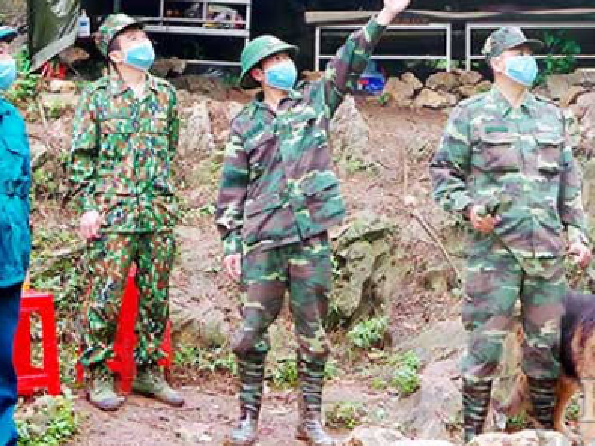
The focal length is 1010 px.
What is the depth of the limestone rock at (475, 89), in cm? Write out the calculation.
Edges: (456, 94), (490, 81)
Actual size ≈ 34.1 cm
Size in pixels = √((490 - 456)² + (94 - 81)²) = 36 px
Distance = focal length × actual size / size in pixels = 1010 × 34.1 / 36 = 956.7 cm
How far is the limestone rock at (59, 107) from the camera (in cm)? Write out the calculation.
Edges: (39, 99), (79, 99)
Actual size ≈ 30.6 cm
Size in pixels = 79 - 39 = 40 px
Distance = focal length × actual size / size in pixels = 1010 × 30.6 / 40 = 772.6 cm
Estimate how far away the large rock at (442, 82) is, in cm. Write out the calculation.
Edges: (425, 82), (459, 82)
Actual size ≈ 32.8 cm
Size in pixels = 459 - 425 = 34 px
Distance = focal length × actual size / size in pixels = 1010 × 32.8 / 34 = 974.4 cm
